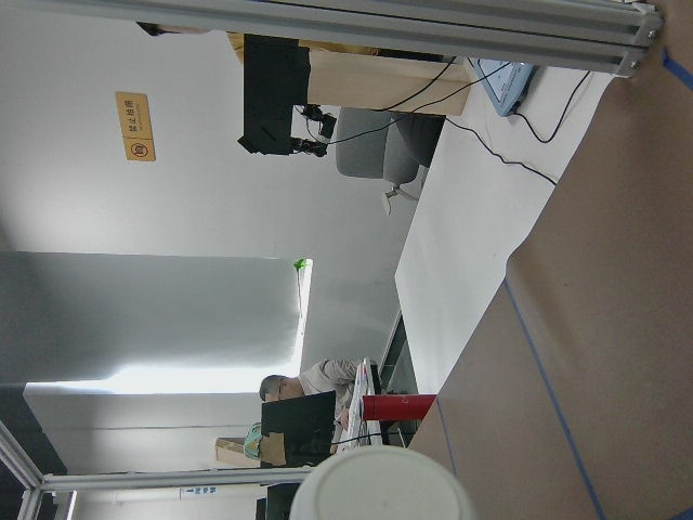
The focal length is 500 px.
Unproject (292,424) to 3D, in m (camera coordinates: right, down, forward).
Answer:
(-0.234, 0.707, 2.136)

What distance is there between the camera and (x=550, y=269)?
68.9 cm

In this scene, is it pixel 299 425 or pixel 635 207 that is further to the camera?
pixel 299 425

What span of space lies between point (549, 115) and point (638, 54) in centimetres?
37.6

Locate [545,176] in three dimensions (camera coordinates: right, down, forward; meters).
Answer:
(0.352, -0.147, 0.894)

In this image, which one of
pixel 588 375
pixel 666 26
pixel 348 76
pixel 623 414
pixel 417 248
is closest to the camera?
pixel 666 26

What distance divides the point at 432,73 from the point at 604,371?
875mm

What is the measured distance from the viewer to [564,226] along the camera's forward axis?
65.8 cm

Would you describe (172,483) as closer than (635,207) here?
No

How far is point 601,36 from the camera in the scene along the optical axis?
0.498 metres

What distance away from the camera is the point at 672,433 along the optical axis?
0.479 meters

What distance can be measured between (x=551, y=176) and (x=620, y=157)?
32.3cm

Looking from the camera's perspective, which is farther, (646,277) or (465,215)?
(465,215)

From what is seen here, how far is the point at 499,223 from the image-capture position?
105.5 centimetres

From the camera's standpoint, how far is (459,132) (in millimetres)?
1282

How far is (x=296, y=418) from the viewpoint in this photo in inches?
83.85

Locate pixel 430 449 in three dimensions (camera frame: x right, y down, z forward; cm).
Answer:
(18.7, 43.2, 113.4)

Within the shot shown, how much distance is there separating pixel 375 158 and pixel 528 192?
1.567 metres

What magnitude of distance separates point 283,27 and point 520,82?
0.618 metres

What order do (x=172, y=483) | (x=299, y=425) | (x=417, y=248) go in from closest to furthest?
1. (x=172, y=483)
2. (x=417, y=248)
3. (x=299, y=425)

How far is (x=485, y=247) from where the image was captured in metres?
1.121

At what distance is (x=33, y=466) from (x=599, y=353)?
1.311 meters

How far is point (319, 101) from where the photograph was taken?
4.000 ft
